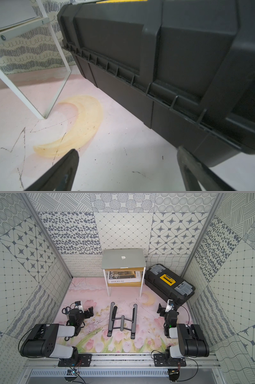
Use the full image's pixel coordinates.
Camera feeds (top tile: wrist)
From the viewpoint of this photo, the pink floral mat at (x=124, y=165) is 17 centimeters away.
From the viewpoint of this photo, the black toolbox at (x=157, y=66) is 11 centimeters away.
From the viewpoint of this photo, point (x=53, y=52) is 44 centimeters away.
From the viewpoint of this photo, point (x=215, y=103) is 9 centimeters away.
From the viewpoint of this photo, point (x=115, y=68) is 17 centimeters away.
